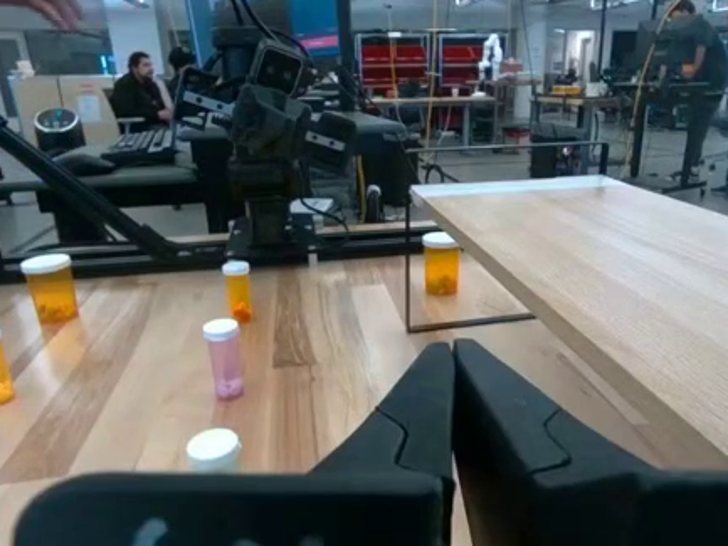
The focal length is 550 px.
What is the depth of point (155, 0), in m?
3.437
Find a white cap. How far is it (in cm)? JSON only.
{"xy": [214, 447], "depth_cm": 28.4}
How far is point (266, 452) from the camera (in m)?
0.374
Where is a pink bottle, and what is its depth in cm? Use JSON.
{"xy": [221, 328], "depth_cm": 42.3}
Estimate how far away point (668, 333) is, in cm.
20.6
